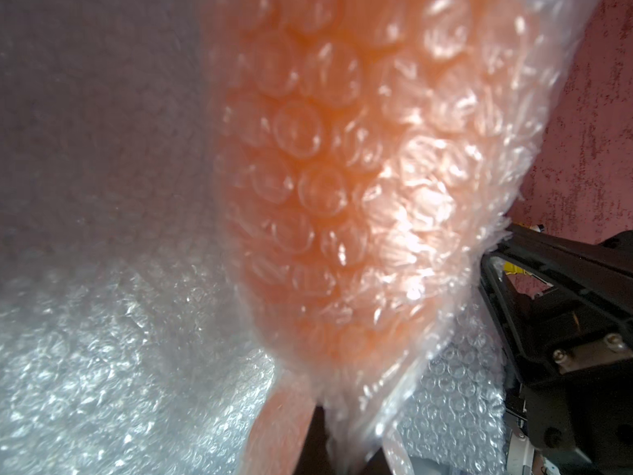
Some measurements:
I want to know how far point 614,72 is from the camera.
466 millimeters
So how far away from us is point 89,129 in this picture?
119 millimeters
How far is point 179,300 from me, looking through this camera?
152 millimeters
Can you tell how far point 631,196 is from the camera?
473 millimeters
I'd like the distance from the camera to point 579,270.
105 millimeters
Range to point 111,142?
124 millimeters
How far is point 179,300 from point 111,142?
75 millimeters
Could you estimate how far point 49,360 is from the camera?
117 millimeters
